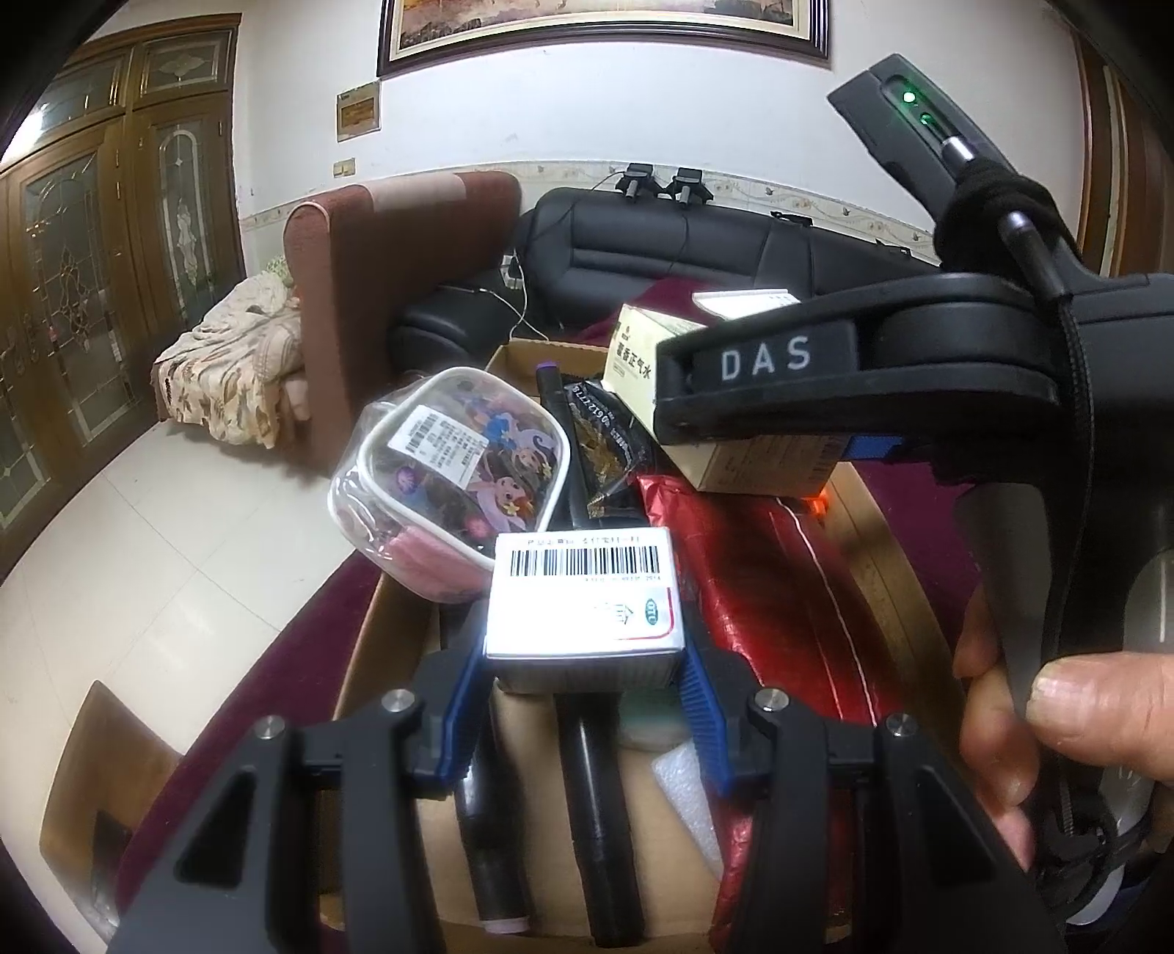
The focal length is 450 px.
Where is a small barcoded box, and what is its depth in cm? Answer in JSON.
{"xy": [584, 599], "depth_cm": 10.3}
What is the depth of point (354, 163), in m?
1.588
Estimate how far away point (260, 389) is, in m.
1.166
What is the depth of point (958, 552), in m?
0.220
